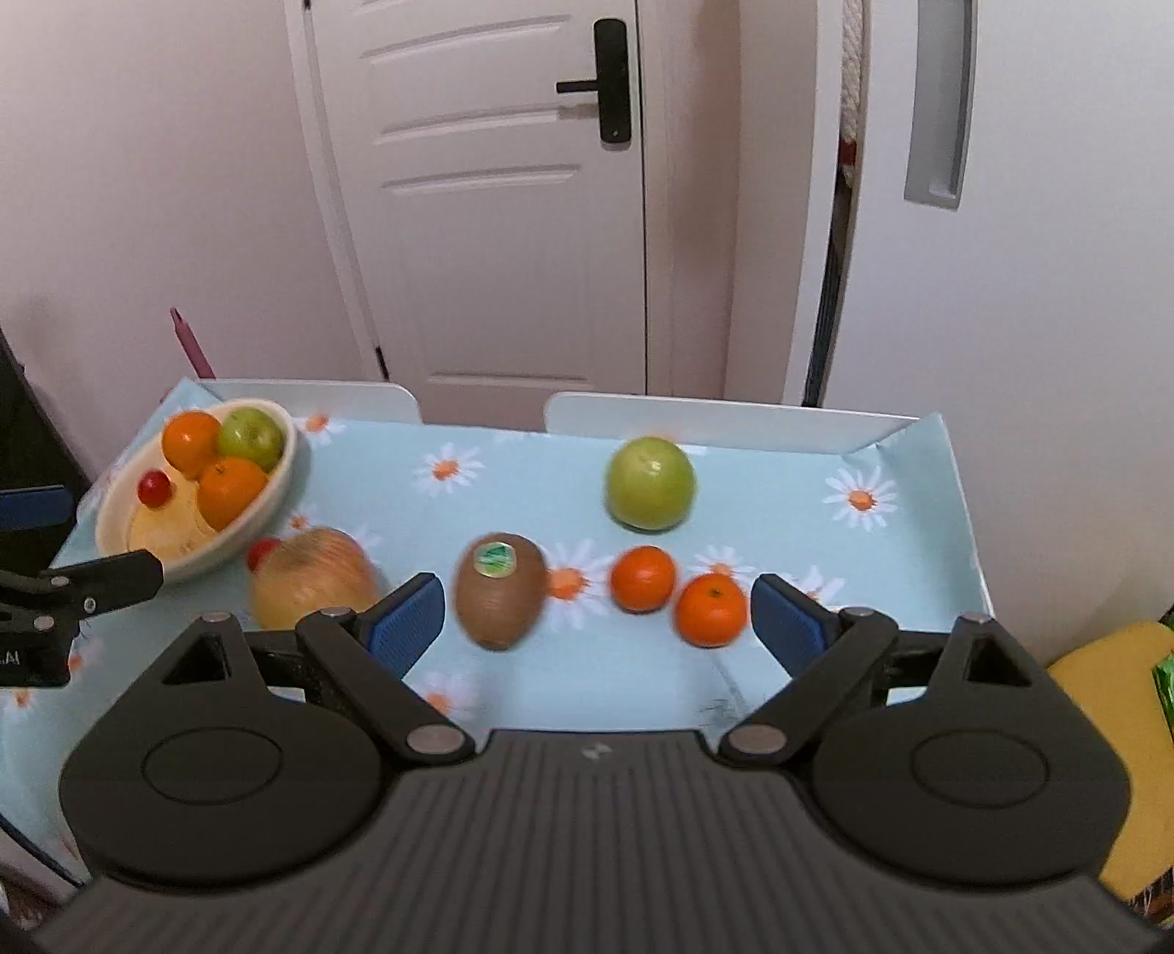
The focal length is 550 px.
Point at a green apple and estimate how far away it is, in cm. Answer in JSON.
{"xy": [650, 472], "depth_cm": 30.4}
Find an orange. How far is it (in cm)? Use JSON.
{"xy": [642, 574], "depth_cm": 27.3}
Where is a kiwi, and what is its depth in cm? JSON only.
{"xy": [503, 568], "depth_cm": 26.9}
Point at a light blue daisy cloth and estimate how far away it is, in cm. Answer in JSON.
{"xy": [874, 525], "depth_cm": 31.6}
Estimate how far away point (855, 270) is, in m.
0.347
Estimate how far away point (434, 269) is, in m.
1.276
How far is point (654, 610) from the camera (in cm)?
28.6
